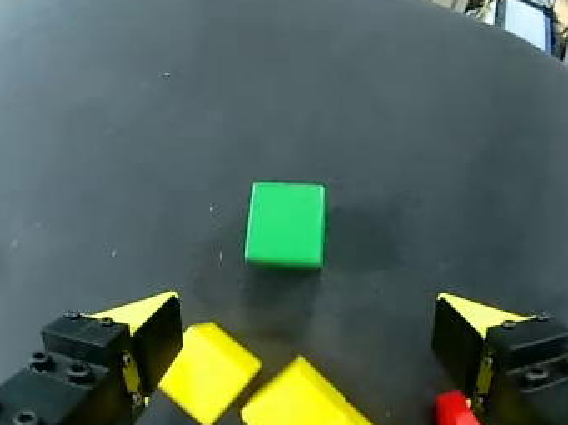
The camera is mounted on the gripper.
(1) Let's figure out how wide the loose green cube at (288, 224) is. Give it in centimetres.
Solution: 3 centimeters
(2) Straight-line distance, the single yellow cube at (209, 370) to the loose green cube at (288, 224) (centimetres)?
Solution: 7 centimeters
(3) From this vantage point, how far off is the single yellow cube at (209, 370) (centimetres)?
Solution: 12 centimeters
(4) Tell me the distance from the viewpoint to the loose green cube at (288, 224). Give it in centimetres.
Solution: 14 centimeters
